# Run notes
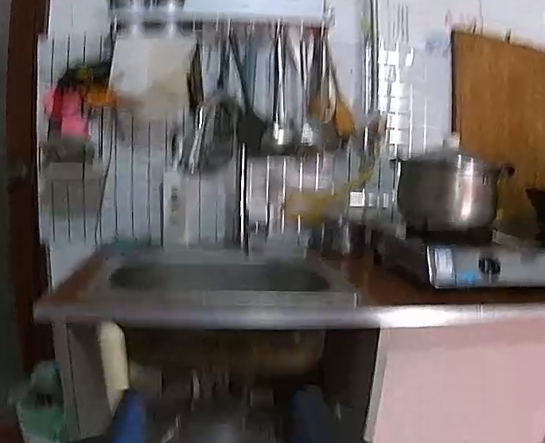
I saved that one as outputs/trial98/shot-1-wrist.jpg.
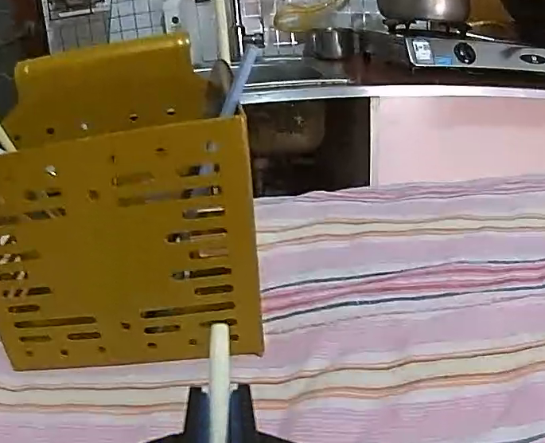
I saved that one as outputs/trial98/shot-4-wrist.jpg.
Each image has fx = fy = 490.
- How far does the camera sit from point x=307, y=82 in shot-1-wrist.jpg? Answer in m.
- 1.29 meters
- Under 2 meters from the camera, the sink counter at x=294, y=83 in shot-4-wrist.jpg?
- yes
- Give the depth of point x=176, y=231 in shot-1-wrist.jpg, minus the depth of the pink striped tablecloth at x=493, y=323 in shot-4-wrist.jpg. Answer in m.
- 1.03 meters
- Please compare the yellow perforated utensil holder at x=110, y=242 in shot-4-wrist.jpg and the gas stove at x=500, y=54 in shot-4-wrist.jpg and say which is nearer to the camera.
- the yellow perforated utensil holder
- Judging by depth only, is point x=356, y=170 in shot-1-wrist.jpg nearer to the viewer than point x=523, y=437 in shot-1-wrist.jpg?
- no
